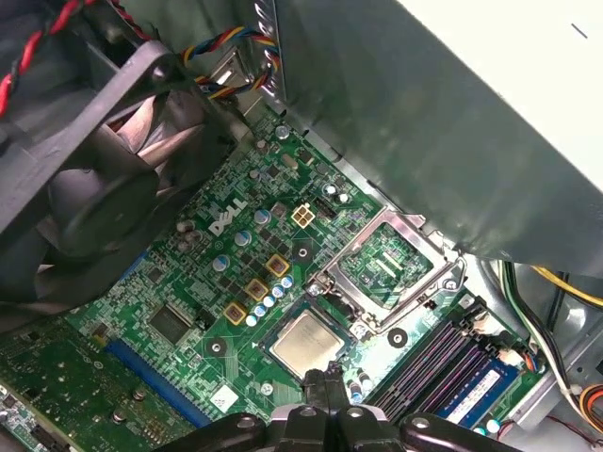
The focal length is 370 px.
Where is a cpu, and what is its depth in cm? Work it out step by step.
Location: (306, 341)
Opposite edges: (287, 367), (325, 326)
Apparent size = sqrt((325 - 287)^2 + (367 - 326)^2) = 56 px
Physical size ≈ 3.3 cm
Distance from the camera = focal length * physical size / apparent size = 370 * 3.3 / 56 = 21.8 cm
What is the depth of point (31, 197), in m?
0.073
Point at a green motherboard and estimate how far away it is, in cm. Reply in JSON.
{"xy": [188, 282], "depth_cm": 21.7}
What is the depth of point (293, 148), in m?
0.217
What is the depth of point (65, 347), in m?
0.182
